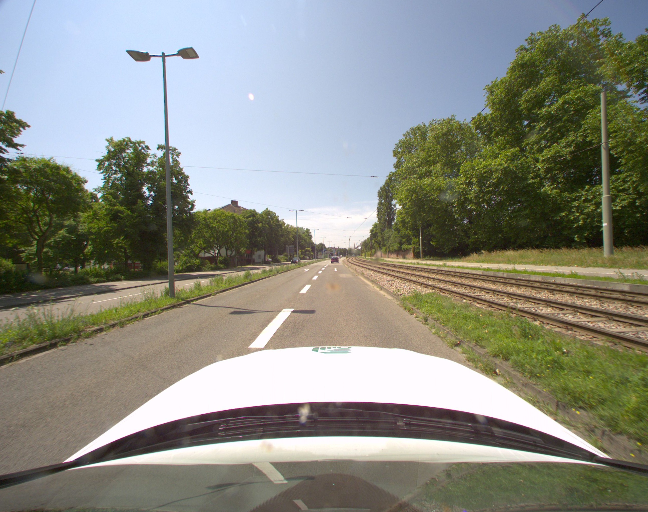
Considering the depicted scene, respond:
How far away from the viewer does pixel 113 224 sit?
24.0 meters

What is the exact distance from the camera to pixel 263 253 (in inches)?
2940

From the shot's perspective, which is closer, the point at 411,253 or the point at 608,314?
the point at 608,314

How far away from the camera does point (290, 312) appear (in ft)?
22.3

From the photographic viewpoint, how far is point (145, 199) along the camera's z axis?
24087 mm

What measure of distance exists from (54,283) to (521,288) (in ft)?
83.9

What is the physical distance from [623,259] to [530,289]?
895cm

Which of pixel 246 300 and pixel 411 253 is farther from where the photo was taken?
pixel 411 253

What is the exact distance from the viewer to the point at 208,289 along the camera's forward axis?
35.3 ft

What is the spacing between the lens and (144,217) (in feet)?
71.5

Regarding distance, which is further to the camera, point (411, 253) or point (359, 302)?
point (411, 253)

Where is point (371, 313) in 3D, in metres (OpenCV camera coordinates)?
(1.13, 1.53, 6.33)

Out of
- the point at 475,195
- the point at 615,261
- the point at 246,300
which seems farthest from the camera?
the point at 475,195

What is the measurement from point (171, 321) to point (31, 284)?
16.3 m

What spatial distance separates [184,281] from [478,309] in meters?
21.5

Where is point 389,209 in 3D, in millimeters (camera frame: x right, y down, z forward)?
(17646, -12982, 70433)

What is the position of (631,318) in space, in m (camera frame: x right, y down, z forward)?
(5.75, 1.19, 4.60)

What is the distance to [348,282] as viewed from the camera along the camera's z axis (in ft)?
47.5

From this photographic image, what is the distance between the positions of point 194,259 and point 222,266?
6442mm

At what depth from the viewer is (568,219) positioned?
22.2 metres

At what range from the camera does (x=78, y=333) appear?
484 centimetres

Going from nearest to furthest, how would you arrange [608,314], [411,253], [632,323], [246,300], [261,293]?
[632,323] → [608,314] → [246,300] → [261,293] → [411,253]

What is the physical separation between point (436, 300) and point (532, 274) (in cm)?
827
